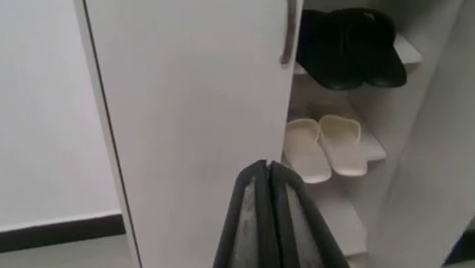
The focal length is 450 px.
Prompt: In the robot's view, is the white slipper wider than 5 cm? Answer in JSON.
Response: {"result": true}

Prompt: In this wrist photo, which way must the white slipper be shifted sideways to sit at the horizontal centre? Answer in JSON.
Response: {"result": "left"}

